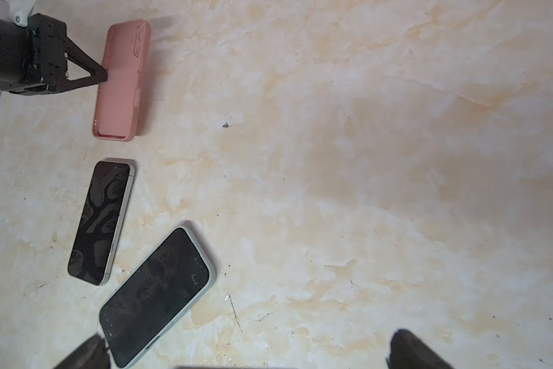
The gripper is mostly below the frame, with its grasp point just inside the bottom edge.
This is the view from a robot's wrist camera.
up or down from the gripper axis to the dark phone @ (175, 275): down
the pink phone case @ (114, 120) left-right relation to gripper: left
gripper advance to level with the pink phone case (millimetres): 313
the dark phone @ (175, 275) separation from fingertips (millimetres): 235
